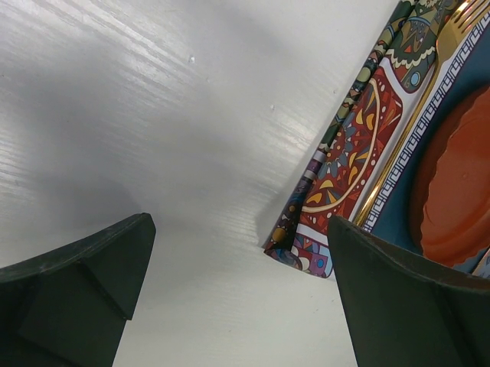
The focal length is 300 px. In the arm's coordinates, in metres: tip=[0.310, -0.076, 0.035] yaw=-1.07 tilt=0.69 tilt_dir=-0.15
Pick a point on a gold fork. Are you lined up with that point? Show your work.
Gold fork: at (460, 28)
Where the gripper would land if it went straight down: (219, 198)
Error right in the image: about 0.177 m
Error up in the image: about 0.098 m
Image right, in the arm's axes = (cos(yaw), sin(yaw)) = (cos(-1.07), sin(-1.07)) = (0.480, -0.877)
Image up, in the arm's axes = (-sin(yaw), cos(yaw)) = (0.877, 0.480)
Move = error right * image right + error up * image up = 0.177 * (0.480, -0.877) + 0.098 * (0.877, 0.480) = (0.171, -0.108) m
Goal = tip + move = (0.310, -0.076) + (0.171, -0.108) = (0.481, -0.184) m
Length of the move = sqrt(0.171^2 + (-0.108)^2) = 0.202 m
Lined up (within 0.02 m)? 0.202 >= 0.02, so no
